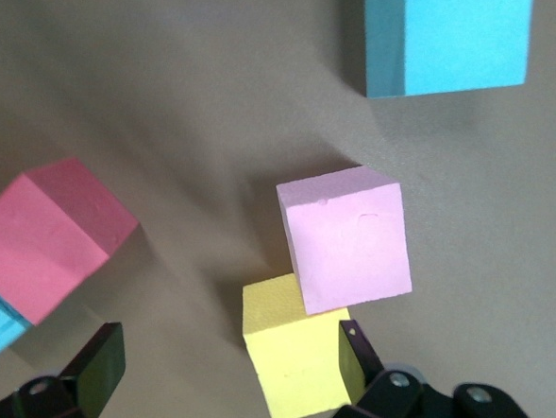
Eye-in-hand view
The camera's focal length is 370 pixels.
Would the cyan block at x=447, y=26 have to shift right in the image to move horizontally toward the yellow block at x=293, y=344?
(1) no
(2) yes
1
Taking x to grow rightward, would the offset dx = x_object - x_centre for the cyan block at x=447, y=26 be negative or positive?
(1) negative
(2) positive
2
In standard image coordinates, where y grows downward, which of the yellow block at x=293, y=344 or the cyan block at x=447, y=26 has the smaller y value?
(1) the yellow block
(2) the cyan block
2
